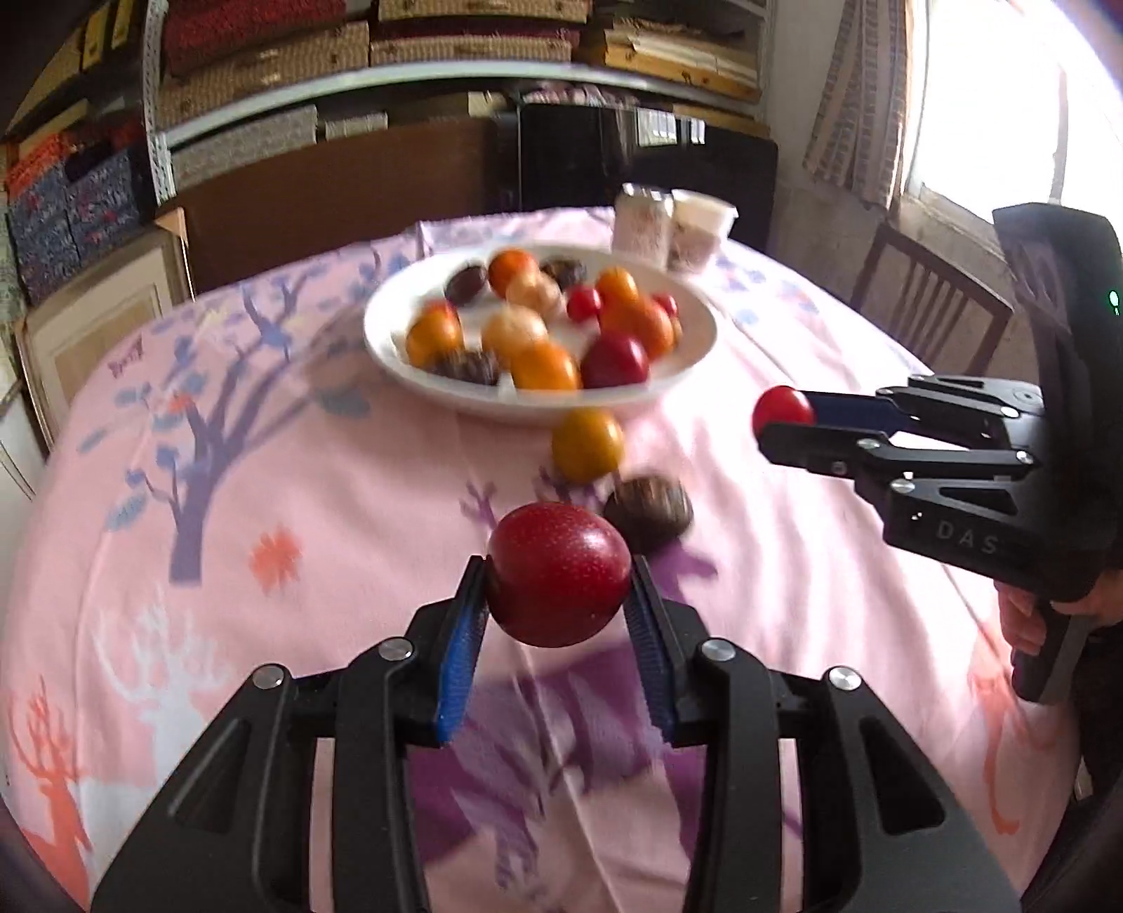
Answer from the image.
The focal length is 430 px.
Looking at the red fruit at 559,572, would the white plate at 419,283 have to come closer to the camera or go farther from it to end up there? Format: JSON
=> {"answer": "closer"}
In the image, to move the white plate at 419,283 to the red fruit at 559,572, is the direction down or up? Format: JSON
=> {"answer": "down"}
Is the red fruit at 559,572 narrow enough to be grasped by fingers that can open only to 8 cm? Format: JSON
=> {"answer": true}
